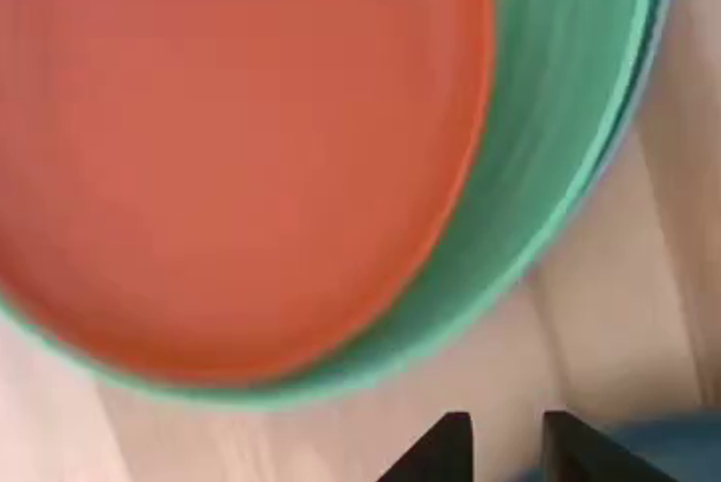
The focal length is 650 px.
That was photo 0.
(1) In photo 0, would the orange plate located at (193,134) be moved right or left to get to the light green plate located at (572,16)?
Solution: right
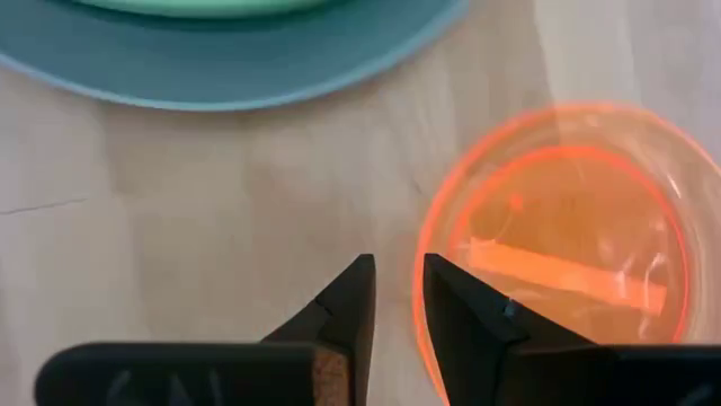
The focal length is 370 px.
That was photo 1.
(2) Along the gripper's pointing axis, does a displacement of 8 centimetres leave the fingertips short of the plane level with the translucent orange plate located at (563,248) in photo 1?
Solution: no
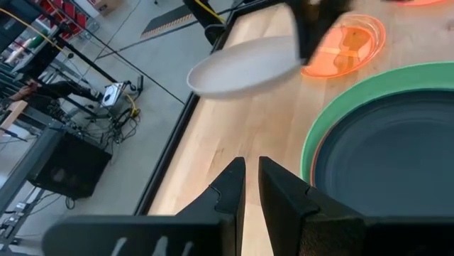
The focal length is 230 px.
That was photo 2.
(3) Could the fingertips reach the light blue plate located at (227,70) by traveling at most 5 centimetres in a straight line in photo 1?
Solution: no
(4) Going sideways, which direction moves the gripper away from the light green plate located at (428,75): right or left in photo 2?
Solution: left
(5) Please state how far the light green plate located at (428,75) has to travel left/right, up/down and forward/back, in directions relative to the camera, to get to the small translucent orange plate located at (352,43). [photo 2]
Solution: 1.3 centimetres left, 9.4 centimetres up, 14.6 centimetres forward
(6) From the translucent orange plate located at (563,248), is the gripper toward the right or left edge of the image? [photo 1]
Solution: left
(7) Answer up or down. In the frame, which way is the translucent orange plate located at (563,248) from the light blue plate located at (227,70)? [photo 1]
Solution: down
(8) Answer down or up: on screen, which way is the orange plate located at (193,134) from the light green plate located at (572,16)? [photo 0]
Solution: down
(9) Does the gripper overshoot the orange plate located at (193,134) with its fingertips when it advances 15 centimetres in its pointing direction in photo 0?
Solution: yes
